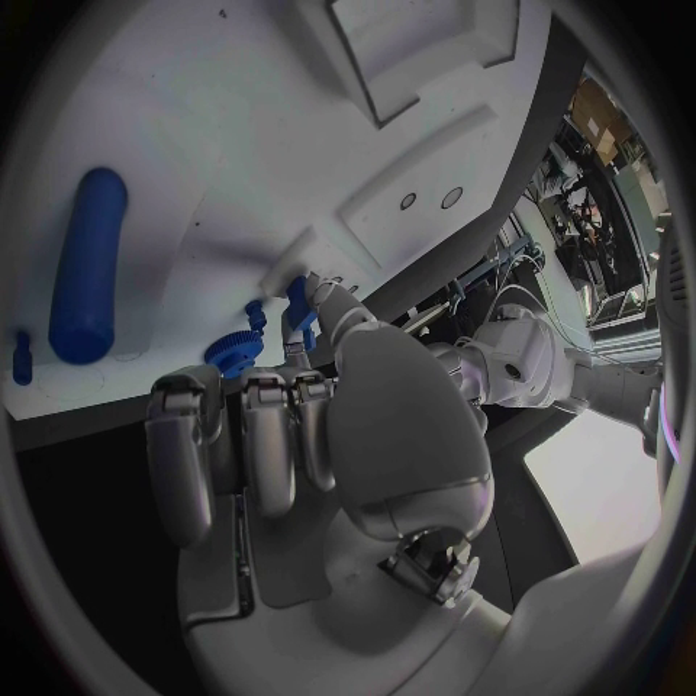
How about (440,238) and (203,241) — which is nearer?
(203,241)

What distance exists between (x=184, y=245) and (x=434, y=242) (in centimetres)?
23.5

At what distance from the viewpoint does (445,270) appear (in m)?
0.374

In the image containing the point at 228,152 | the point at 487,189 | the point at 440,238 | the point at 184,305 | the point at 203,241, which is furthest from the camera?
the point at 440,238

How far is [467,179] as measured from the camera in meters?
0.113

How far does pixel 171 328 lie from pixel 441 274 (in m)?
0.459

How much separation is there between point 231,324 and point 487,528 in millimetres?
2181

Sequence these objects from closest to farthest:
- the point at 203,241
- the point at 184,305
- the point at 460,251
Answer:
the point at 203,241 < the point at 184,305 < the point at 460,251

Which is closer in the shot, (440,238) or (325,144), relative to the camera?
(325,144)

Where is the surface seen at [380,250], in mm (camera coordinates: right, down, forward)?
(31, -66, 155)

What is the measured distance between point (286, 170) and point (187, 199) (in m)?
0.040

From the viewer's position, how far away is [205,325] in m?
0.123

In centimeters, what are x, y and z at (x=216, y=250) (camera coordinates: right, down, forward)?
(-6.2, -3.8, 8.0)

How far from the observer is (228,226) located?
0.238 feet

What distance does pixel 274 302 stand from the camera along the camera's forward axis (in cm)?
15.4

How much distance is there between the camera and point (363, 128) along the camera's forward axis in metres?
0.064

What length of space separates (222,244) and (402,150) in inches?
3.95

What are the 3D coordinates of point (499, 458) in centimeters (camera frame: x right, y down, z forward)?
(213.2, 122.2, 199.3)

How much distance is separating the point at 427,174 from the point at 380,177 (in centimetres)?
3.1

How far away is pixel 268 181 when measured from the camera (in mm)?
66

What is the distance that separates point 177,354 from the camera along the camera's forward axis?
0.418 feet

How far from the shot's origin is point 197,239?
0.223ft

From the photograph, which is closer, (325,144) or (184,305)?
(325,144)
